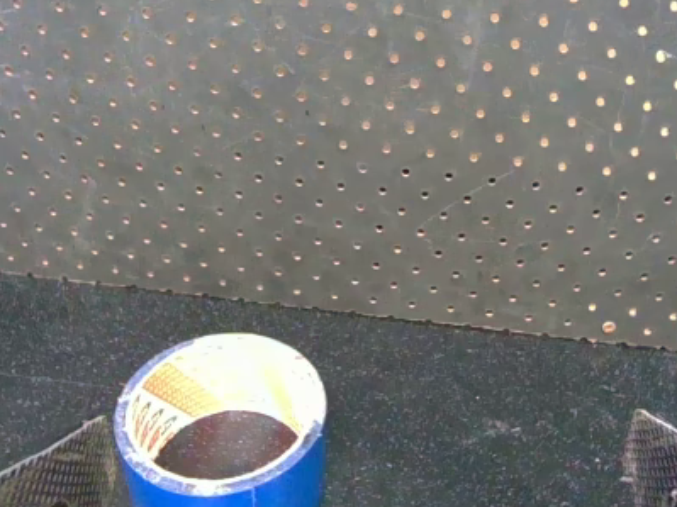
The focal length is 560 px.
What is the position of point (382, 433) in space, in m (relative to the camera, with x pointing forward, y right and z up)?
(0.293, 0.024, -0.095)

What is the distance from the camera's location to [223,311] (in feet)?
1.250

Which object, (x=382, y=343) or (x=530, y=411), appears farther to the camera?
(x=382, y=343)

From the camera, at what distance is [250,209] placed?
36.1 cm

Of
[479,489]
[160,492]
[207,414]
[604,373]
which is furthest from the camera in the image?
[604,373]

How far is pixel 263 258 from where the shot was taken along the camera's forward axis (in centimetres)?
37.4

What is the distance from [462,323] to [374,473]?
0.133 m

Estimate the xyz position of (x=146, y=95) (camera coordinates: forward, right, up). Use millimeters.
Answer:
(340, -115, 95)

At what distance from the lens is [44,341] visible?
35.1 cm

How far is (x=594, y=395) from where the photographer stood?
0.318m

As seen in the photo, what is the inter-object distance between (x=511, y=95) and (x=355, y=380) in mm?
185

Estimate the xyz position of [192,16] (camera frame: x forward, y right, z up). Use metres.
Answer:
(0.316, -0.081, 0.133)

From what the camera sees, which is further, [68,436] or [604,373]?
[604,373]

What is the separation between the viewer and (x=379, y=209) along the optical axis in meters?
0.345

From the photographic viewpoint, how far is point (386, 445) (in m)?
0.286

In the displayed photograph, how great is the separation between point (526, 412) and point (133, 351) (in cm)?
23.5

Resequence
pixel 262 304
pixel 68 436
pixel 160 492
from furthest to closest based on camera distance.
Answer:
1. pixel 262 304
2. pixel 160 492
3. pixel 68 436

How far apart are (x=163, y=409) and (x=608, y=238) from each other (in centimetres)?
26.8

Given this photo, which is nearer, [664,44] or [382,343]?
[664,44]

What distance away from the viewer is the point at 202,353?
0.275 meters

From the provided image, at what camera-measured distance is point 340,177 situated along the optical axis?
34.1cm

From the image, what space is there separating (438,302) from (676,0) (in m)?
0.215

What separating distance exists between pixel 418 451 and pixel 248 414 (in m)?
0.092
